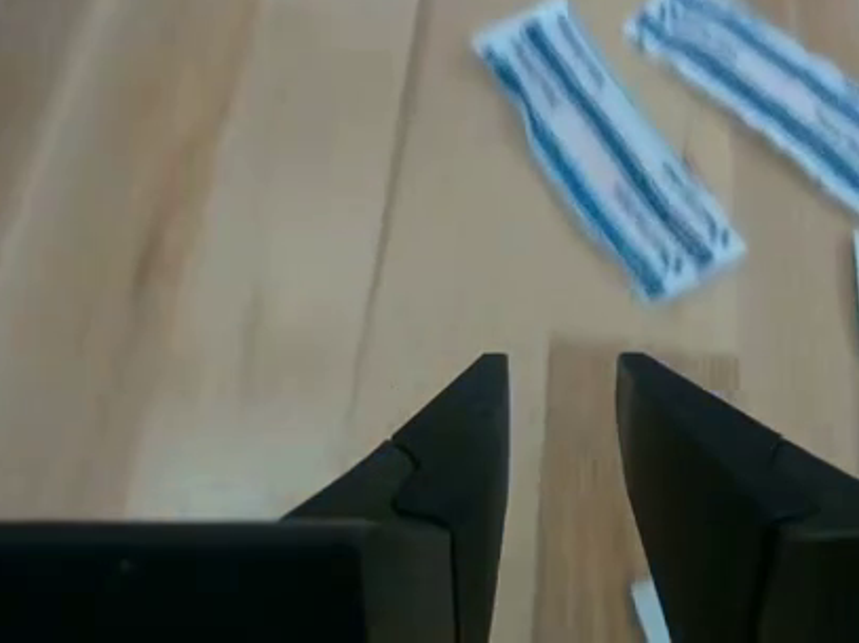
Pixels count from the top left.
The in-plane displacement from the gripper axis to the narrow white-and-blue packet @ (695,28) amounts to 1.8 in to the right and 2.1 in up.
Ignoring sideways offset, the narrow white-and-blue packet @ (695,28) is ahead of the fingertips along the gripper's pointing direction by 4.7 in.
